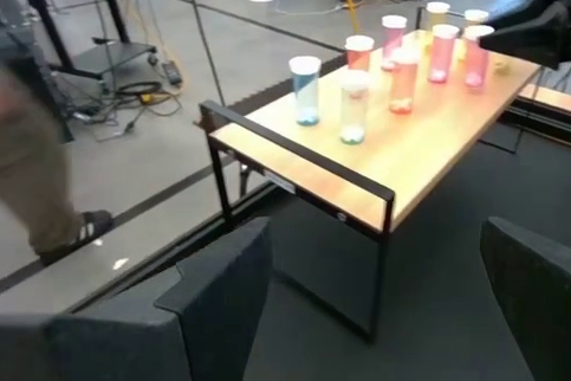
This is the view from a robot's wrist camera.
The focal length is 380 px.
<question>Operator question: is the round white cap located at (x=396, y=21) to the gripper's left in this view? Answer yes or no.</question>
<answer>no</answer>
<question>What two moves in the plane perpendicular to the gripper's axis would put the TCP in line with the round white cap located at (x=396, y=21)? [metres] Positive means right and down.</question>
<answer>0.055, -0.067</answer>
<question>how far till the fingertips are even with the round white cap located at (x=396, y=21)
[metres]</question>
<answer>0.388</answer>
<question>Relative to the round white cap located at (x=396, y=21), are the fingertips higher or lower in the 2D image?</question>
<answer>lower</answer>
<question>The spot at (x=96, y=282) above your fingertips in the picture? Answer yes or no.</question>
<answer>no</answer>
